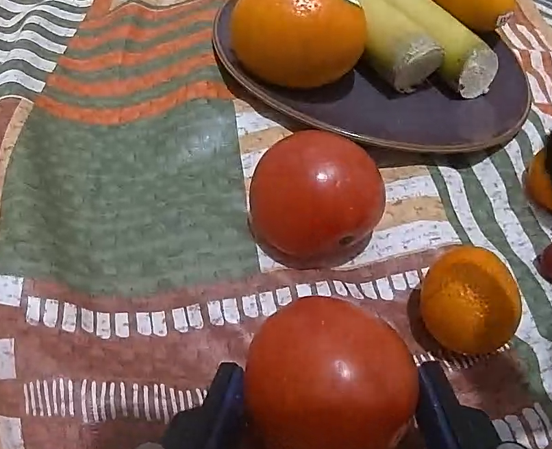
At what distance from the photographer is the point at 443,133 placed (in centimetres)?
19.4

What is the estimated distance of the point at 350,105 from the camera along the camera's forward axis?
0.208 m

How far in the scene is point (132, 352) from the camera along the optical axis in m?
0.127

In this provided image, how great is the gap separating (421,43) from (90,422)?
0.219 metres

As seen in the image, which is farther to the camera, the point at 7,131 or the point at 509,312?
the point at 7,131

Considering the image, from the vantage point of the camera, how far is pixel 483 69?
8.30 inches

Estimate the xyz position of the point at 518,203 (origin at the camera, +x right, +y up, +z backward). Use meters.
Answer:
(0.117, 0.013, -0.180)

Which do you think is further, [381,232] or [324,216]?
[381,232]

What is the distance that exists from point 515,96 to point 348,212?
0.162m

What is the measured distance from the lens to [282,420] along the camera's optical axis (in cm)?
9.2

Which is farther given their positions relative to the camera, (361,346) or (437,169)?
(437,169)

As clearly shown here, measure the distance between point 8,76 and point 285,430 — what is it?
0.222 metres

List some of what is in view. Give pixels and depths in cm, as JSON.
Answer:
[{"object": "mandarin", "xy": [470, 300], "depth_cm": 11.8}]

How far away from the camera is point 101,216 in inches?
6.36

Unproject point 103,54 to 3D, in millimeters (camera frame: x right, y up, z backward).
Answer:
(-107, 104, -228)

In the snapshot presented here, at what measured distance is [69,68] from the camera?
0.710 ft

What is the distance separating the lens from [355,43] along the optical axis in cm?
18.5

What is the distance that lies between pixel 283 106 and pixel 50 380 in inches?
5.68
